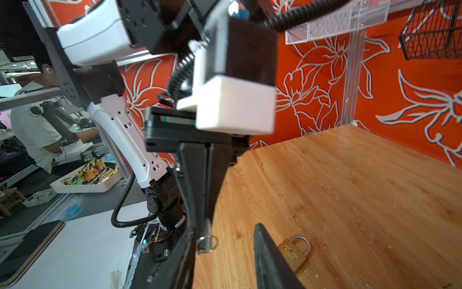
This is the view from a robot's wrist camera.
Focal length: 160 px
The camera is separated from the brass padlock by 30.7cm.
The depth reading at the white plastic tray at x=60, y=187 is 67.2cm.
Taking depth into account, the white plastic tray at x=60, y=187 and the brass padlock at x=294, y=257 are 89.7cm apart.
